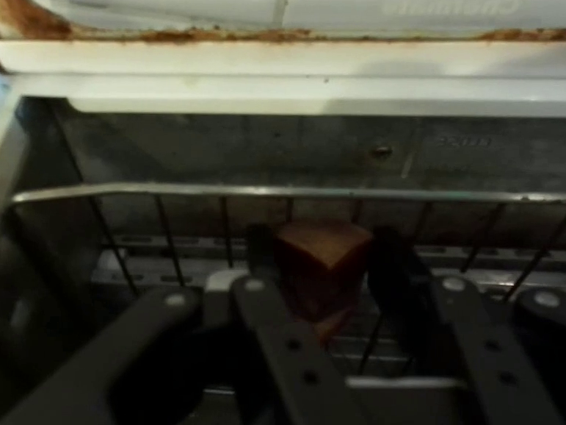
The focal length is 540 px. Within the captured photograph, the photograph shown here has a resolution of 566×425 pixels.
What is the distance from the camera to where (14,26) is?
159mm

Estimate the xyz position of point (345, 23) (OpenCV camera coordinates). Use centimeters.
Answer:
(2.1, -6.5, 18.6)

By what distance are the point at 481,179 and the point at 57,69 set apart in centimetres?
16.4

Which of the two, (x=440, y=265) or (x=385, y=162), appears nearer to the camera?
(x=385, y=162)

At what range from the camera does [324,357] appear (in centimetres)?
9.6

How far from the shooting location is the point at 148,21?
186mm

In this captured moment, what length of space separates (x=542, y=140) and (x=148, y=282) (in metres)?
0.165

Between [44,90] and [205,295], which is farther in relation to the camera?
[44,90]

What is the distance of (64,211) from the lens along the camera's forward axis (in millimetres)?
194

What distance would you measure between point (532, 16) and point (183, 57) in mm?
115

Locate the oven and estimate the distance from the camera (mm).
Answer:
(197, 62), 166 mm

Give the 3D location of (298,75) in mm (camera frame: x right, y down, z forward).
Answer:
(5, -43, 170)

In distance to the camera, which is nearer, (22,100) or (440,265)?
(22,100)

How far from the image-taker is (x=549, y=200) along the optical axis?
0.524ft

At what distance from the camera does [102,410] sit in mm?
86

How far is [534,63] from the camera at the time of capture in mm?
167

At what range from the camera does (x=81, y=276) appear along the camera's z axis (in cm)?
21.9

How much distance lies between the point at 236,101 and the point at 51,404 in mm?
111
